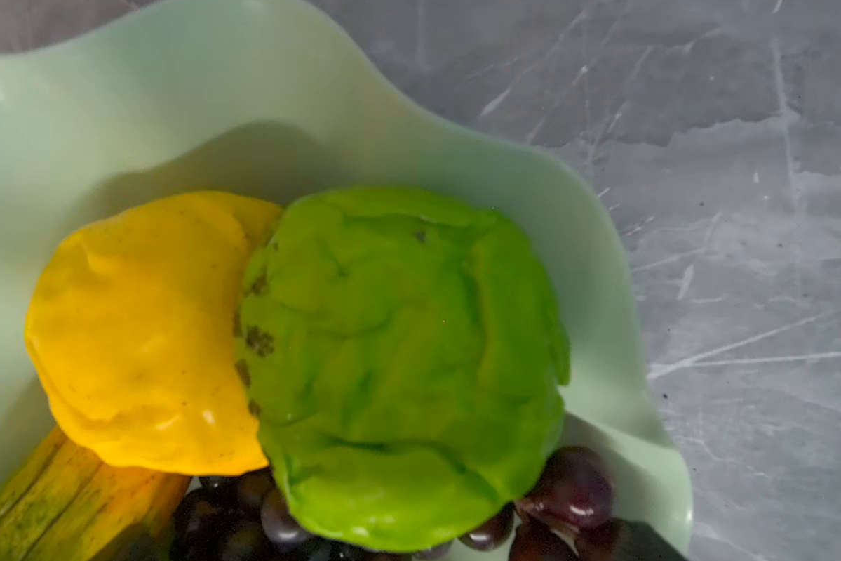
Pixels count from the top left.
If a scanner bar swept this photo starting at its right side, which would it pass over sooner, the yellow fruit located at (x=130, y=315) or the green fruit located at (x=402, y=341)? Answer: the green fruit
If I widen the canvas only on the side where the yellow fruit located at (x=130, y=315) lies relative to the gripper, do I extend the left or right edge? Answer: left
